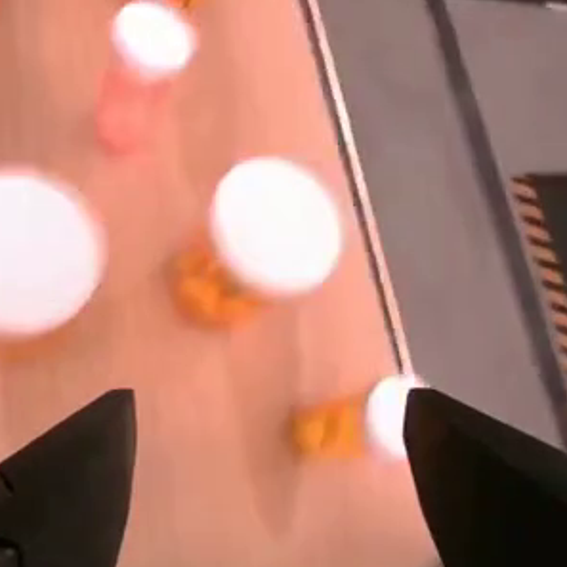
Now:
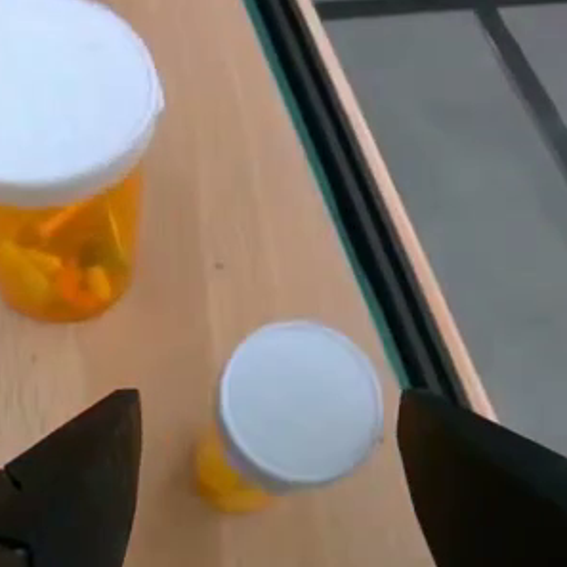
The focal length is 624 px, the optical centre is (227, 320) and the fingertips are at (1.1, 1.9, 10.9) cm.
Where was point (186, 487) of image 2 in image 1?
[287, 442]
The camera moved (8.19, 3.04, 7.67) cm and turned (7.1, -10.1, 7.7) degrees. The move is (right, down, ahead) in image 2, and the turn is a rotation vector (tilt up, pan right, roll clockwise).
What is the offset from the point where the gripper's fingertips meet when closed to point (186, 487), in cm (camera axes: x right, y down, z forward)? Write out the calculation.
Match in image 1: (287, 442)
Lens distortion: small
Corrected for the turn = (287, 442) rotated by (-7.1, 10.1, -7.7) degrees = (428, 513)
Disparity in x = 428 - 186 = 242 px
Pixels from centre = 428 - 227 = 201 px
Depth = (focal length * move right - pixels from centre * move ahead) / disparity = (624 * 8.19 - 201 * 7.67) / 242 = (5110.56 - 1541.67) / 242 = 3568.89 / 242 = 14.7 cm
Right of the camera = (x - centre x) * depth / focal length = (186 - 227) * 14.7 / 624 = -1.0 cm
Down from the camera = (y - centre y) * depth / focal length = (487 - 320) * 14.7 / 624 = 3.9 cm
Offset = (right, down, depth) - fingertips = (-1.0, 3.9, 14.7) - (1.1, 1.9, 10.9) = (-2.1, 2.0, 3.8) cm
Between the fingers? no
